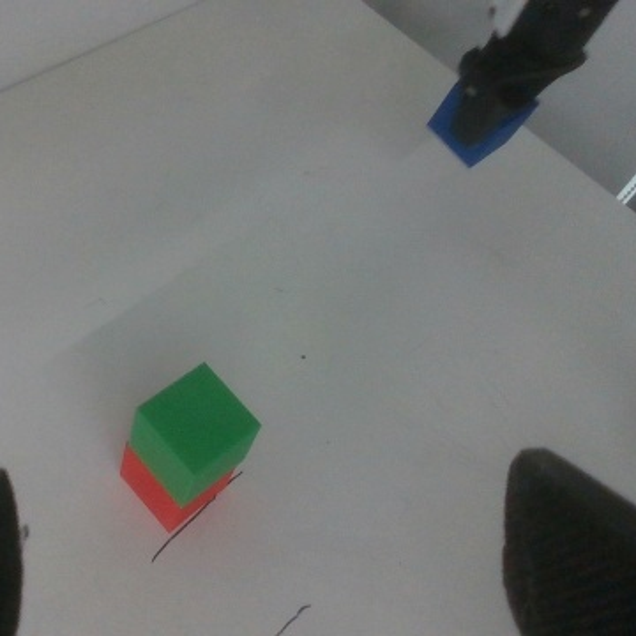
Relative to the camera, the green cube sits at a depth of 437 mm.
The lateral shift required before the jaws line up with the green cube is 29 mm left.
